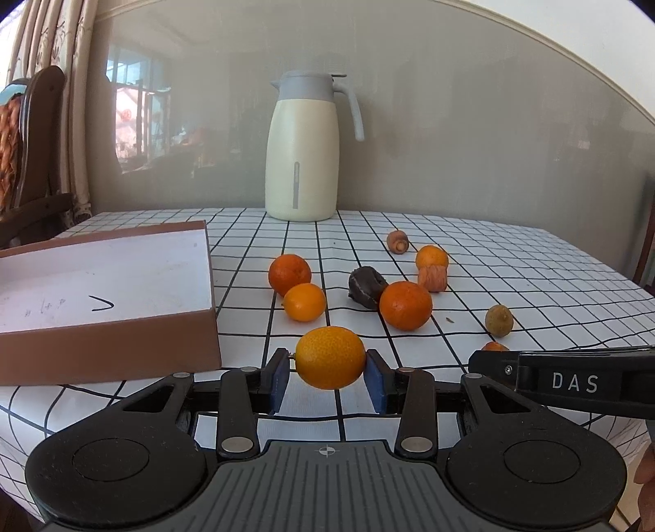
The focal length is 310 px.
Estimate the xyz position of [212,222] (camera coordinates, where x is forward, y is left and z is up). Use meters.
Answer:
(0.507, 0.202, 0.107)

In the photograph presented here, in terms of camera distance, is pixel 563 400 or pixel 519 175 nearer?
pixel 563 400

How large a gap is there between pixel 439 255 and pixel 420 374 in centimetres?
26.2

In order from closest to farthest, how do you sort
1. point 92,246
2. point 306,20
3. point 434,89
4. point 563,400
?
1. point 563,400
2. point 92,246
3. point 306,20
4. point 434,89

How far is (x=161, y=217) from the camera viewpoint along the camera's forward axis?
0.537 m

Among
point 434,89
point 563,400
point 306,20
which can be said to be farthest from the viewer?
point 434,89

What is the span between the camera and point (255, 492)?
0.046 m

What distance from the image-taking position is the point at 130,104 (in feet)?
1.685

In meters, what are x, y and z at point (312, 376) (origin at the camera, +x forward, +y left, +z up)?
(0.136, 0.007, -0.043)

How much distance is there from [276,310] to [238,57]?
0.574 meters

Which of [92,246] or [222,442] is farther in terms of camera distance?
[92,246]

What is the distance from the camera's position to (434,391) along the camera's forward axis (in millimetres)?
85

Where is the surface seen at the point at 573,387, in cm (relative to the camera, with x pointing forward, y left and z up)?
(7.7, -8.6, -3.7)

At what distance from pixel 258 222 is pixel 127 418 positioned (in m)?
0.478

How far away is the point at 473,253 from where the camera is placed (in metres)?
0.440

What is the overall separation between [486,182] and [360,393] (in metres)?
0.668

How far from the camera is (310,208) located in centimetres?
51.4

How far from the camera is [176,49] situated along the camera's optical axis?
0.472m

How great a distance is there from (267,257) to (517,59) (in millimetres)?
783

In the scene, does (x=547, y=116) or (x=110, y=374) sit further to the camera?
(x=547, y=116)

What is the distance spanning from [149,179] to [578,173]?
1.156 metres

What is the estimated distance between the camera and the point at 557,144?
0.599 m

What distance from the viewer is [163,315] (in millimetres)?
157
